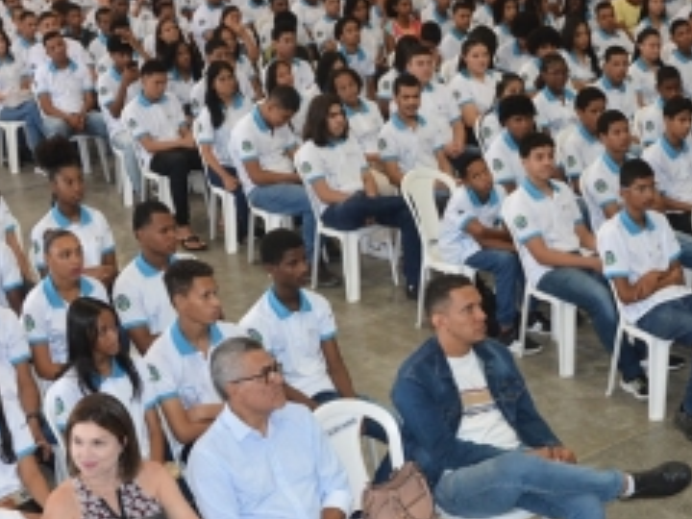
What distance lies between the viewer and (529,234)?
19.1 feet

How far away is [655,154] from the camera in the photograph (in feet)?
22.2

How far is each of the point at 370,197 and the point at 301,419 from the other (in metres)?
3.23

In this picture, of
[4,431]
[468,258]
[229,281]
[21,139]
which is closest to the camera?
[4,431]

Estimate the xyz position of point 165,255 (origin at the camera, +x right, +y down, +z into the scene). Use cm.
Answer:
(-64, -1, 525)

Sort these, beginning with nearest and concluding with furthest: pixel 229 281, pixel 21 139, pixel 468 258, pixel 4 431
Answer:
1. pixel 4 431
2. pixel 468 258
3. pixel 229 281
4. pixel 21 139

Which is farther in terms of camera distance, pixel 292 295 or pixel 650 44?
pixel 650 44

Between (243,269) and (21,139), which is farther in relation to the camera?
(21,139)

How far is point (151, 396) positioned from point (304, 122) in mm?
3409

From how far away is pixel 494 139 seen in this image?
22.6ft

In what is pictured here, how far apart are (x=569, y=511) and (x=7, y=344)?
2.03 metres

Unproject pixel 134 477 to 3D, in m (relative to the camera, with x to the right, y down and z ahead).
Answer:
(-0.51, 0.53, 3.56)

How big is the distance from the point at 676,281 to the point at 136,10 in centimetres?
740

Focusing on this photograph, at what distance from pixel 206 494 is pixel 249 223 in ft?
13.9

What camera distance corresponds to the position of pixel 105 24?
34.3 ft

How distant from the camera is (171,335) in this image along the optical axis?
14.9 feet

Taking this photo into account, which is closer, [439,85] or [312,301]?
[312,301]

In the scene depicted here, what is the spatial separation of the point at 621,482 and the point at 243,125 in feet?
12.6

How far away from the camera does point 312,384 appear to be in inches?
190

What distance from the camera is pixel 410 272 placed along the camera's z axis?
698 centimetres

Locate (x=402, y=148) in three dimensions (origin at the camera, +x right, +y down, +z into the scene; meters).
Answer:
(0.29, -0.56, 7.34)

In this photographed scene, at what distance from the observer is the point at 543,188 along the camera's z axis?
19.4ft

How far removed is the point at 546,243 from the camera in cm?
588
